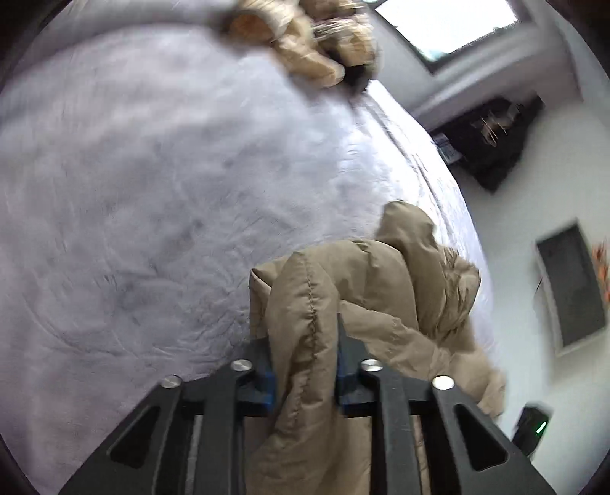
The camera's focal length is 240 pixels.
Question: is the point at column 442, row 128 more distant from the lens than the point at column 129, row 233
Reply YES or NO.
Answer: YES

Question: Checking: how far is the point at column 179, row 128 from my camera right now (inches)?
Answer: 6.7

Question: Could you work out the distance between the point at column 129, row 233 and the point at column 301, row 184 (inches)?
Answer: 6.8

Question: Which one is closer to the lens, the point at column 211, row 299 or the point at column 381, row 198, in this image?
Answer: point at column 211, row 299

